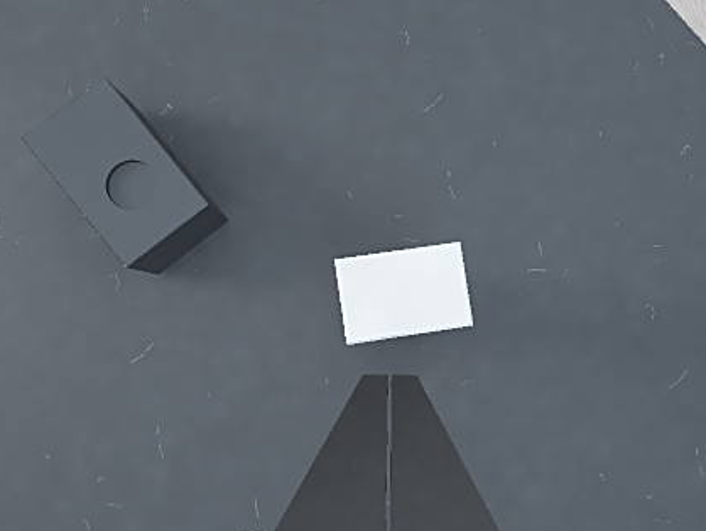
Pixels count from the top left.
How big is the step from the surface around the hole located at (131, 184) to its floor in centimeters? 0.3
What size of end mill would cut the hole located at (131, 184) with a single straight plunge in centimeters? 2.1
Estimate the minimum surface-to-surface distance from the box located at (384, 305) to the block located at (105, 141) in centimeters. 6.2
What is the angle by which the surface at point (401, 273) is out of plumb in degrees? 90
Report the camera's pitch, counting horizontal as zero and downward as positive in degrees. 85
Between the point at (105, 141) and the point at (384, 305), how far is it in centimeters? 14.9
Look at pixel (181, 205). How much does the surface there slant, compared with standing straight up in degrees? 90
